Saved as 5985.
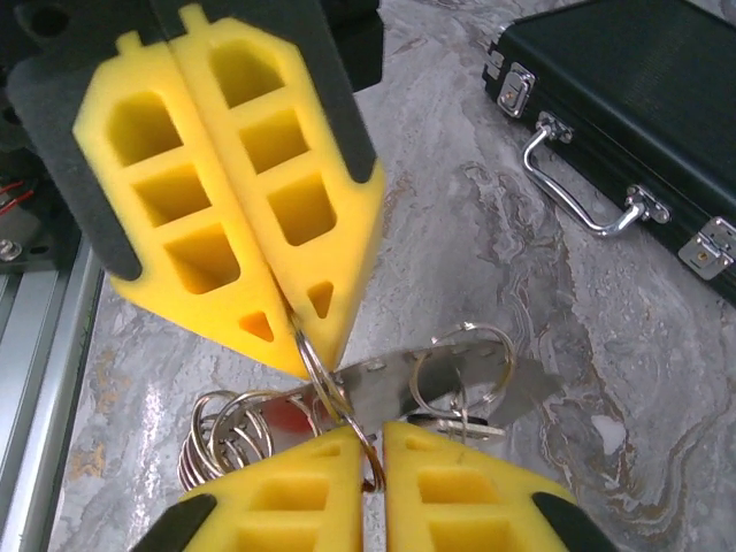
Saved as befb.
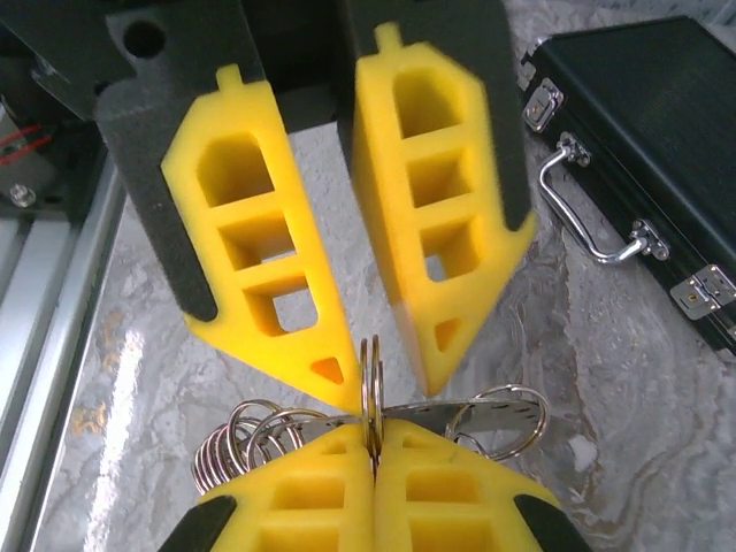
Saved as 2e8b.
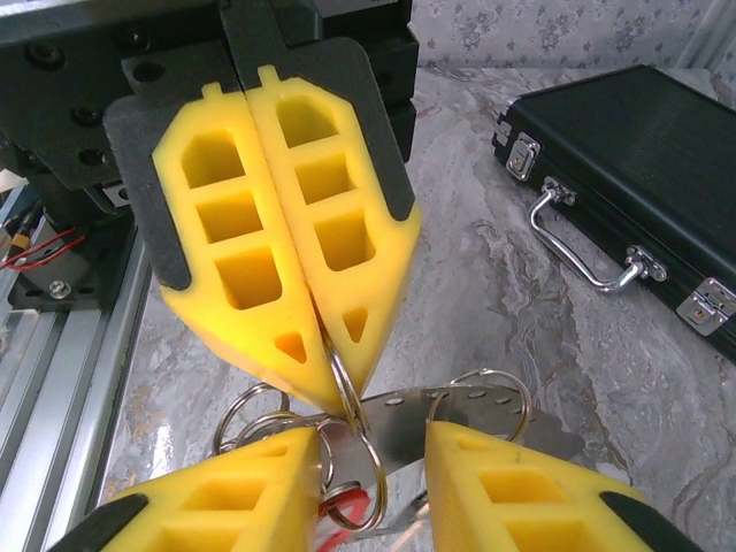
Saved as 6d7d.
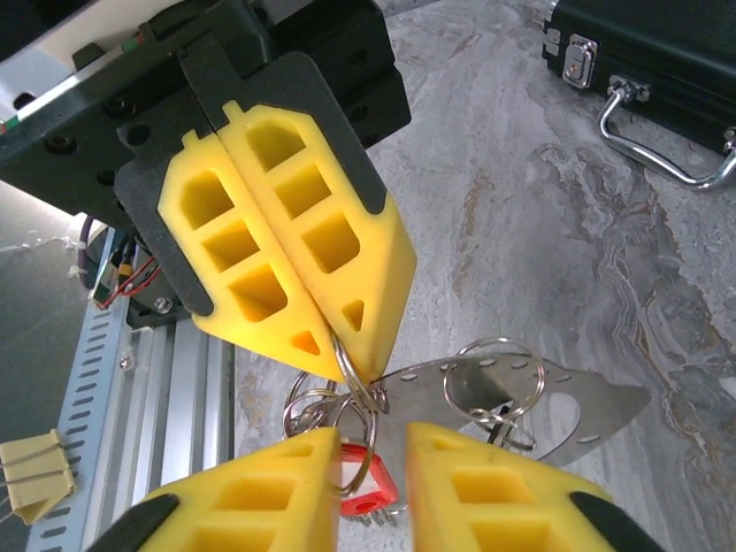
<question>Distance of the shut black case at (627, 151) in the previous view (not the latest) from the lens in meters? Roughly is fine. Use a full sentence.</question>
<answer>The range from the camera to the shut black case at (627, 151) in the previous view (not the latest) is 0.37 m.</answer>
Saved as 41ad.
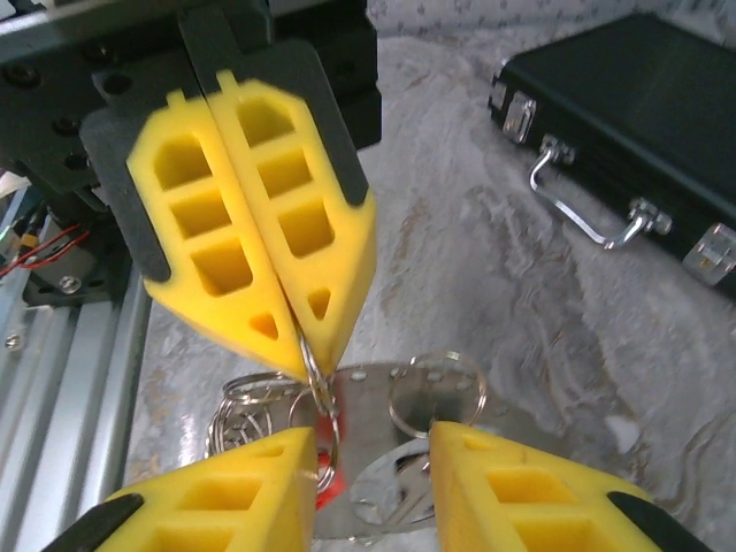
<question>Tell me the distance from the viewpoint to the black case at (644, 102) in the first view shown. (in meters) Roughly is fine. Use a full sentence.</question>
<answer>From where the picture was taken, the black case at (644, 102) in the first view shown is about 0.32 m away.</answer>
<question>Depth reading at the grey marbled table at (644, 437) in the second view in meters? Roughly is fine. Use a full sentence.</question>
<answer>The grey marbled table at (644, 437) in the second view appears at a camera distance of 0.28 m.</answer>
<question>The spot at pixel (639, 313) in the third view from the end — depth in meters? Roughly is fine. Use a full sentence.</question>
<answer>The spot at pixel (639, 313) in the third view from the end is at a depth of 0.34 m.</answer>
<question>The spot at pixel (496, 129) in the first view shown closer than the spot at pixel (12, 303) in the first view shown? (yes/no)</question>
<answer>No</answer>
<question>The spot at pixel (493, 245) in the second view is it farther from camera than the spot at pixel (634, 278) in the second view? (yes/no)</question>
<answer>No</answer>
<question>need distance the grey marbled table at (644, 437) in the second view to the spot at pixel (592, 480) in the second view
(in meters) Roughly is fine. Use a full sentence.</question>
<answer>The spot at pixel (592, 480) in the second view lies at a distance from the grey marbled table at (644, 437) in the second view of about 0.05 m.</answer>
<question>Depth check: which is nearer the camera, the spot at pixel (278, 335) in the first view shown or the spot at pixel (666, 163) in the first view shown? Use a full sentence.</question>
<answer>Depth-wise, of the spot at pixel (278, 335) in the first view shown and the spot at pixel (666, 163) in the first view shown, the nearer is the spot at pixel (278, 335) in the first view shown.</answer>
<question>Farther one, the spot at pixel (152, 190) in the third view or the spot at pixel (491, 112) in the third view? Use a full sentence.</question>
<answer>Ranking the spot at pixel (152, 190) in the third view and the spot at pixel (491, 112) in the third view by depth, the farther comes out as the spot at pixel (491, 112) in the third view.</answer>
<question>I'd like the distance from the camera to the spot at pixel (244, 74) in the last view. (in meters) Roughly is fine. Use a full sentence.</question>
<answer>The spot at pixel (244, 74) in the last view lies at roughly 0.10 m from the camera.</answer>
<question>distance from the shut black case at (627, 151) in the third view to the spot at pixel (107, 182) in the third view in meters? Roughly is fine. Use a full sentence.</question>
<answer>Measured point to point, the shut black case at (627, 151) in the third view and the spot at pixel (107, 182) in the third view are 0.39 m apart.</answer>
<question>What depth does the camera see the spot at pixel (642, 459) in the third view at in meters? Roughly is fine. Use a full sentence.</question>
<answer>From where the picture was taken, the spot at pixel (642, 459) in the third view is about 0.27 m away.</answer>
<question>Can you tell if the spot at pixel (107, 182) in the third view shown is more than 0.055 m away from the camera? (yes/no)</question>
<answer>Yes</answer>
